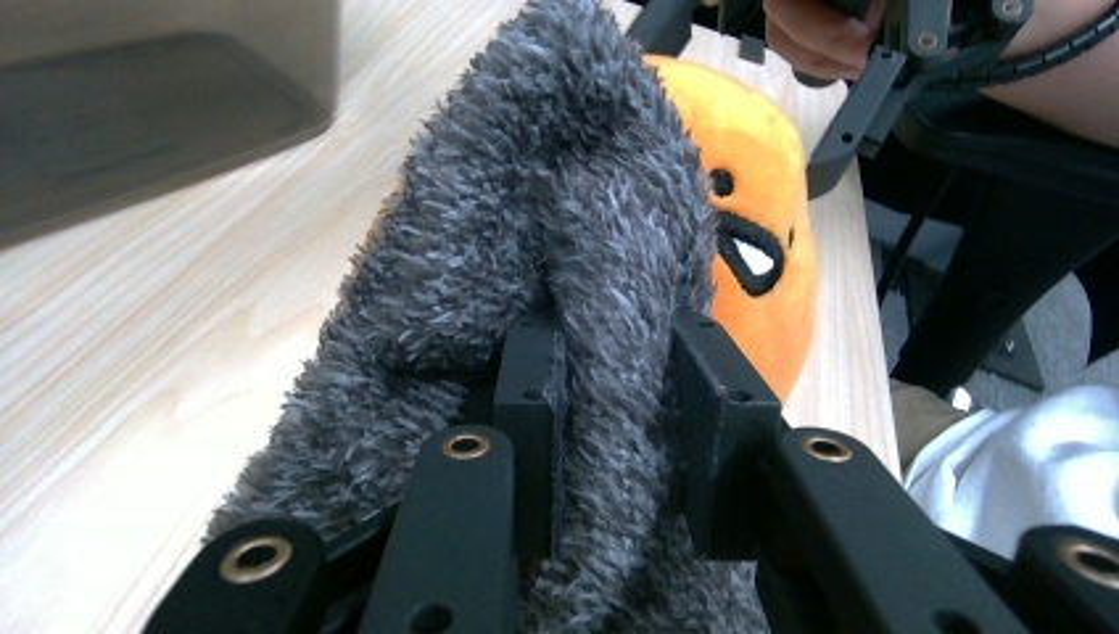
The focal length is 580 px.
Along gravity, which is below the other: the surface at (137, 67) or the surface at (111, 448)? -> the surface at (111, 448)
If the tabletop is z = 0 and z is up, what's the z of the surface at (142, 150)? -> approximately 0.8 inches
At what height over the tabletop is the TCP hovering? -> approximately 3.7 inches
